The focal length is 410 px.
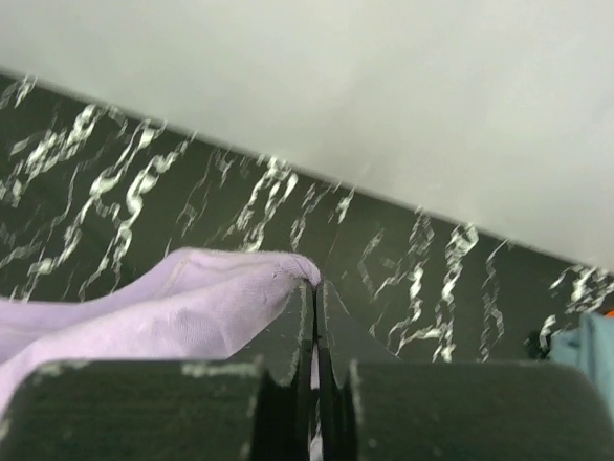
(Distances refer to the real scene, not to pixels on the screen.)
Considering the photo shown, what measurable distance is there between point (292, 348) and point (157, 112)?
0.448 m

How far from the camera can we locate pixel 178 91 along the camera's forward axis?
1.378 feet

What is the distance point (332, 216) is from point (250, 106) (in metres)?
0.140

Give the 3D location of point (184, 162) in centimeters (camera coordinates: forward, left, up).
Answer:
(46.5, 13.7, 7.6)

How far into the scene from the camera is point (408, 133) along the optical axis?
35.2cm

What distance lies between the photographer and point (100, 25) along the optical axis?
0.374 metres

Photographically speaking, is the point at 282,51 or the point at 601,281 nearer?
the point at 282,51

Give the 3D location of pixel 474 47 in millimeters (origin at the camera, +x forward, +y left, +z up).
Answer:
(260, -107, 117)

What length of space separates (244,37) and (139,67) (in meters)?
0.143

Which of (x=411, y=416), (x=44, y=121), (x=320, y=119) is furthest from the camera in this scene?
(x=44, y=121)

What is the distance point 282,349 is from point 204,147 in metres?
0.422

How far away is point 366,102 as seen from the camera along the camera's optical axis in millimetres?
337

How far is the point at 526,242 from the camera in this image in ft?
1.419

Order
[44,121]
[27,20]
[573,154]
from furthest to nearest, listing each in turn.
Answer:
[44,121] > [27,20] > [573,154]

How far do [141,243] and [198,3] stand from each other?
232 millimetres

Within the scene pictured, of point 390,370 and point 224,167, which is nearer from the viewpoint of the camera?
point 390,370

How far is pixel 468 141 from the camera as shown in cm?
33.5

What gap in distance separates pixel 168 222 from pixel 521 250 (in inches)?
14.84

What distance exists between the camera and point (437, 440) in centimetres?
3.0

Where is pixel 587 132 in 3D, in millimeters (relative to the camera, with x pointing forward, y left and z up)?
(283, -199, 70)

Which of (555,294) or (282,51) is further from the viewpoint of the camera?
(555,294)

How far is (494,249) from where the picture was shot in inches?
17.01

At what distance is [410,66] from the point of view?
29.1 centimetres
